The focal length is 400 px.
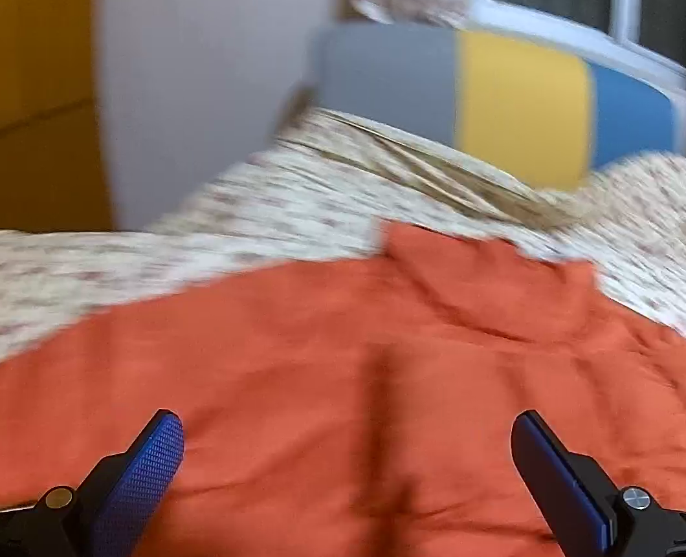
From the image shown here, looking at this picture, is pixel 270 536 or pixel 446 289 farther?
pixel 446 289

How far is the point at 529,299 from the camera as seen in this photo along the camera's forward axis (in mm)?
309

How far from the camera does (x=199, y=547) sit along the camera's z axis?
14.3 cm

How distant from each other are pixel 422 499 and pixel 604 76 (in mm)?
1181

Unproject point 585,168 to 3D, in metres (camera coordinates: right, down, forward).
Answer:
(0.648, -0.307, 0.905)

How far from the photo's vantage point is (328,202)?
684 mm

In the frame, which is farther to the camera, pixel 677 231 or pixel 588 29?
pixel 588 29

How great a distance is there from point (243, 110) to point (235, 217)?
87.5 centimetres

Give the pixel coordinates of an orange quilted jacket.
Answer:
(381, 389)

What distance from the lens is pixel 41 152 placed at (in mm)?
1010

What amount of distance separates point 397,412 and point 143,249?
0.36 meters

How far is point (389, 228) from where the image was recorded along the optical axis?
1.238 feet

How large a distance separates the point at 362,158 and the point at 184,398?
2.691ft

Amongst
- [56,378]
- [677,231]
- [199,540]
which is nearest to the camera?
[199,540]

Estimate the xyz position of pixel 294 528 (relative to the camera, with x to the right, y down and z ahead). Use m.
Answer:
(-0.023, 0.113, 0.156)

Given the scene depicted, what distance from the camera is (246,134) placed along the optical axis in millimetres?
1333

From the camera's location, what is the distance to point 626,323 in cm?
30.9

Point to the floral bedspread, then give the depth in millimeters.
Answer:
[478,207], 923 millimeters

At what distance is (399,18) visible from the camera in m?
0.98
